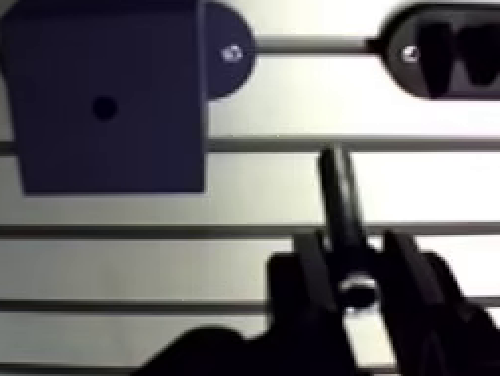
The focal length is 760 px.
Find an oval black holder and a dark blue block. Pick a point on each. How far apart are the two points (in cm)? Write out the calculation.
Oval black holder: at (465, 50), depth ≈ 30.8 cm
Dark blue block: at (101, 28), depth ≈ 26.9 cm
Gap in the image plane ≈ 14.7 cm
Depth gap = 30.8 − 26.9 = 3.9 cm
Distance = √(gap in the image plane² + depth gap²) = √(14.7² + 3.9²) = 15.2 cm
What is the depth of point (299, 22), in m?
0.336
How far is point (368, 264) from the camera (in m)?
0.172
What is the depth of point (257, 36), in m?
0.347
